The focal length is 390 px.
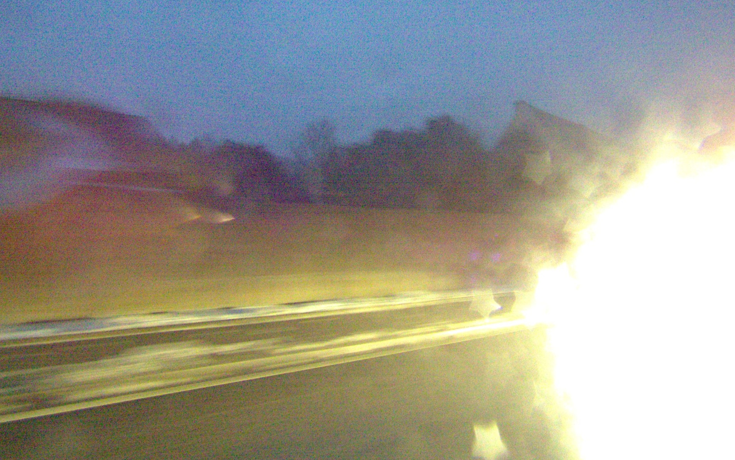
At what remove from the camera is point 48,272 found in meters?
5.19

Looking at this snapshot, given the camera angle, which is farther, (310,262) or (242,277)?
(310,262)

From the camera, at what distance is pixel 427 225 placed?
8361 mm

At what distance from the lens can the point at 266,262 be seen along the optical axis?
6.64 m

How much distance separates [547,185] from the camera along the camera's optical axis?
1652cm

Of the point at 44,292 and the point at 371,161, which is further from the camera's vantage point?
the point at 371,161

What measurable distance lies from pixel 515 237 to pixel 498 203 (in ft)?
25.6

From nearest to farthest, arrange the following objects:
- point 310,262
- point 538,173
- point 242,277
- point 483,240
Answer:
point 242,277
point 310,262
point 483,240
point 538,173

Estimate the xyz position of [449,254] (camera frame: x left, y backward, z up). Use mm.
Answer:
(-1841, -8668, -534)

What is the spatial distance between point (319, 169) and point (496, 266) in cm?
1316

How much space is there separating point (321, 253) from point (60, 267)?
3800 millimetres

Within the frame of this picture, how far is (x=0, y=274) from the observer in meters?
4.95

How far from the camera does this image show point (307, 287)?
701 cm

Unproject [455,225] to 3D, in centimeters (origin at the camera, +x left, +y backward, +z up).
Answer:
(-200, -875, 9)

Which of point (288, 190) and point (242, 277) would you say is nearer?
point (242, 277)

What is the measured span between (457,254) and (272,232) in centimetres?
433

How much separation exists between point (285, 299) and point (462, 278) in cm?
423

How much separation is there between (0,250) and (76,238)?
2.62 feet

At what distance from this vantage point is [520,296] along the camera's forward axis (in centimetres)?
828

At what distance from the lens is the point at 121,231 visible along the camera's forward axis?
220 inches

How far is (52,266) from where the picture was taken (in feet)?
17.1

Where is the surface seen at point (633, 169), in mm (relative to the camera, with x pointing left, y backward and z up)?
(-20138, -29088, 4396)

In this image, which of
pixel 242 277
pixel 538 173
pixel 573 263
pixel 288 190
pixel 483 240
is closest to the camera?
pixel 242 277
